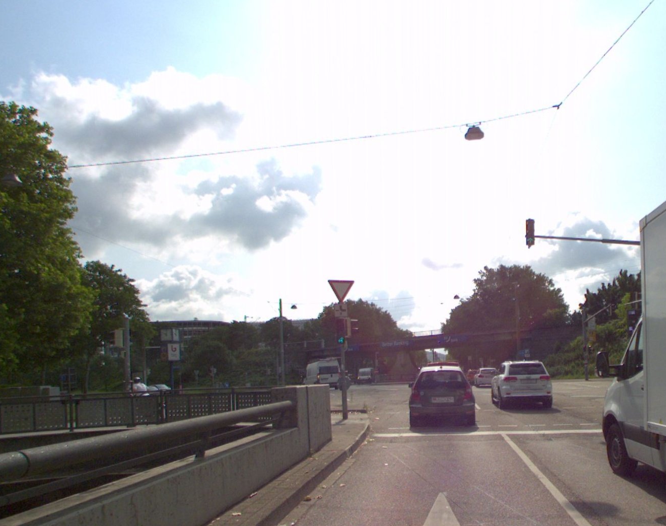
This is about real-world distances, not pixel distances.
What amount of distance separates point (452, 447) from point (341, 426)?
8.64 feet

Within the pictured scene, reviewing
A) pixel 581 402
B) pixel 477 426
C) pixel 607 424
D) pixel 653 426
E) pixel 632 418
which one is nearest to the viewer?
pixel 653 426

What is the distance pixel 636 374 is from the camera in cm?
484

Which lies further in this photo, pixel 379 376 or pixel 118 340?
pixel 379 376

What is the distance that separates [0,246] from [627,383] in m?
27.8

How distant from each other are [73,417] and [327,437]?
22.6 feet

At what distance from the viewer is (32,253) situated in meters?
27.0

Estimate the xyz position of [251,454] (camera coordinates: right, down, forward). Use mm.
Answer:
(-893, 2138, 5572)

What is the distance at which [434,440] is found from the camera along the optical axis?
9.16 metres

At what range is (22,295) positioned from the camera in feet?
88.3

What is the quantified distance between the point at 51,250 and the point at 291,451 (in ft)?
83.6

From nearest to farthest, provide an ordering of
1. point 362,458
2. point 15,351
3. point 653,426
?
point 653,426 < point 362,458 < point 15,351

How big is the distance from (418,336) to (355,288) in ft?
193

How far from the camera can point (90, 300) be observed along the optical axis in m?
29.5

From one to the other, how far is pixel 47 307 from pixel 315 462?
24.1 m

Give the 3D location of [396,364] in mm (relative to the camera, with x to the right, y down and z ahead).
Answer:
(10189, 15481, 74940)

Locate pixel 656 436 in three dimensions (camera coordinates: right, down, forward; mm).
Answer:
(3901, 2013, 5045)

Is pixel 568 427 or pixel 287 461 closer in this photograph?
pixel 287 461

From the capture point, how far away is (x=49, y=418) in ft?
40.0

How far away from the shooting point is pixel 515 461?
669 centimetres

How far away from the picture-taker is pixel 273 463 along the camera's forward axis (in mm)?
6117

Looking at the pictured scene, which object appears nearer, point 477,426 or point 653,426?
point 653,426

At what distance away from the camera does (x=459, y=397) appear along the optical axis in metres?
12.3
